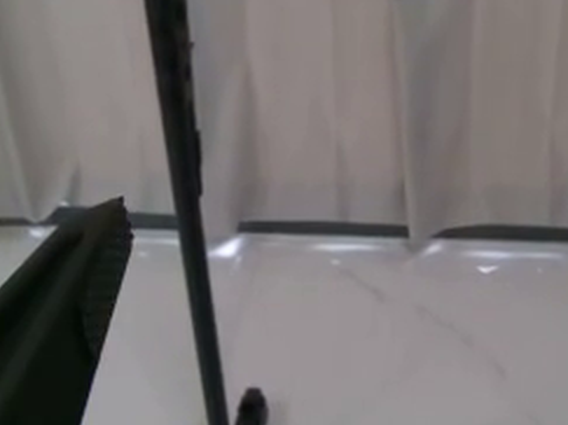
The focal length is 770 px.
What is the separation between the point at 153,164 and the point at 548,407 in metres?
0.868

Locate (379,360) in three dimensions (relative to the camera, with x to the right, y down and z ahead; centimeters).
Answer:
(15.6, 23.9, 119.6)

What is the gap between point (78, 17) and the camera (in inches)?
56.14

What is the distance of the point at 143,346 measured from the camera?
1.265m

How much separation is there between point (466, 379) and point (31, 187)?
0.963 meters

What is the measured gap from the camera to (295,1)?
1.360 metres

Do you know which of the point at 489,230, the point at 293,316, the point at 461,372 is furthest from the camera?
the point at 489,230

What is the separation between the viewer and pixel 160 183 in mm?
1528

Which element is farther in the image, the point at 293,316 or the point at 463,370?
the point at 293,316

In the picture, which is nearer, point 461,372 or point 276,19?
point 461,372

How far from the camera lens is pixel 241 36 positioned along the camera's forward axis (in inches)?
55.22

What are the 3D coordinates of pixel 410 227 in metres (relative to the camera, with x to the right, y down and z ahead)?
(0.247, 0.031, 1.450)

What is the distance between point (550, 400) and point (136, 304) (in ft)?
2.365

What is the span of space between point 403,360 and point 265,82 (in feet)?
1.930

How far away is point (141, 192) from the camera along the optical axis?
5.138 ft

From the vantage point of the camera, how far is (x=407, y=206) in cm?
144.7

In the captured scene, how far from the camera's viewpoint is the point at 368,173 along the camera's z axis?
4.873 feet

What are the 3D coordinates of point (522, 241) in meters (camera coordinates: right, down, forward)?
(0.475, 0.059, 1.462)

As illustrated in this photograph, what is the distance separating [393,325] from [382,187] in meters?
0.323

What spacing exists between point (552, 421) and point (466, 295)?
0.329 metres

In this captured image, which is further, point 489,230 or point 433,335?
point 489,230

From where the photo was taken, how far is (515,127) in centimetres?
140.8

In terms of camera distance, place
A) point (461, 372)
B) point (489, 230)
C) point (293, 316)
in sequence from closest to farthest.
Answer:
point (461, 372), point (293, 316), point (489, 230)
